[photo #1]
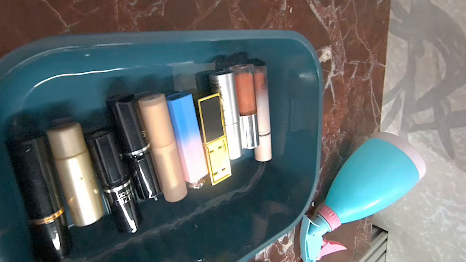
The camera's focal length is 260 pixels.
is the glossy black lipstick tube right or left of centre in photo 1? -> left
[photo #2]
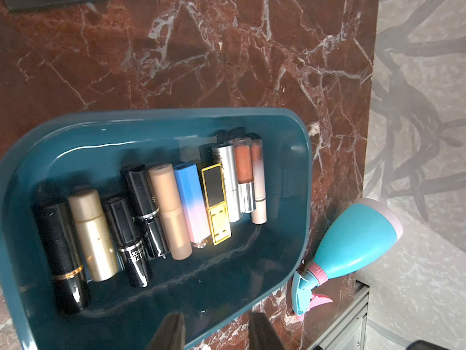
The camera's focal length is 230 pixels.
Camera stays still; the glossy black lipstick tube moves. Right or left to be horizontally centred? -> right
